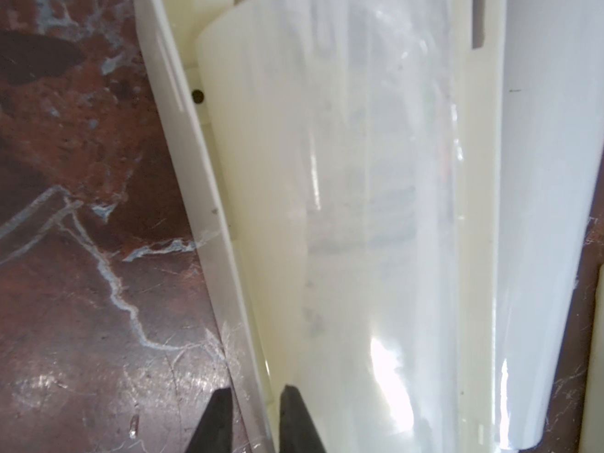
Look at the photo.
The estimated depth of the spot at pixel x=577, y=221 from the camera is 16.0 cm.
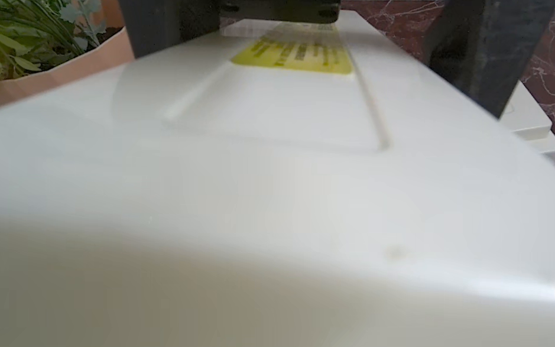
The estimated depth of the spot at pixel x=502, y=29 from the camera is 10.2 cm.
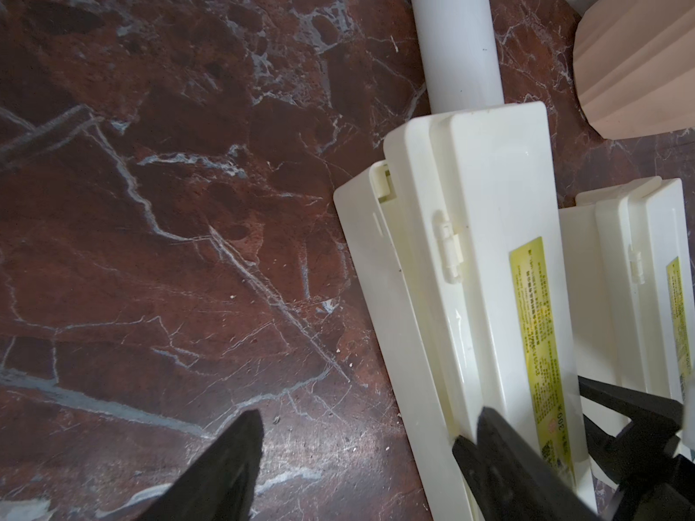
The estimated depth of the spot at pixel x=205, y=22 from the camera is 18.3 cm.
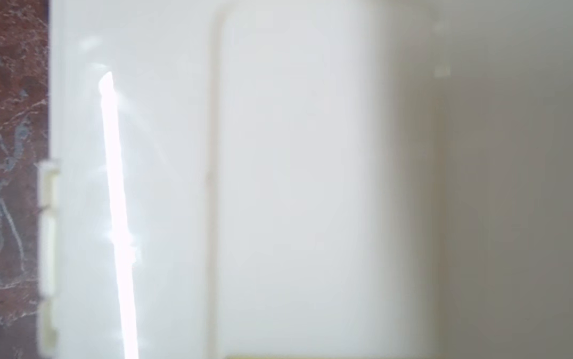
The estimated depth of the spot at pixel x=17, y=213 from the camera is 14.4 cm.
